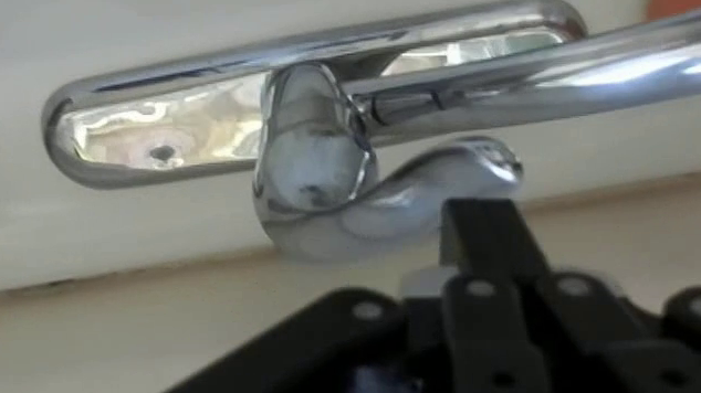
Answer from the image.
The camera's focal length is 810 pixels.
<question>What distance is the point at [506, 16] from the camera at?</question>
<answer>36.5 cm.</answer>
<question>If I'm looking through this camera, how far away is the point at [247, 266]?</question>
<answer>42.8 cm.</answer>
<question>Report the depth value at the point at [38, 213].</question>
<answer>40.0 cm.</answer>
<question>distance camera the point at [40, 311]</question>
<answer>42.5 cm.</answer>
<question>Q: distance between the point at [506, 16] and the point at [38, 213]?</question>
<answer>24.5 cm.</answer>
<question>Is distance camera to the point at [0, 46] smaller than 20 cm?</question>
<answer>No.</answer>
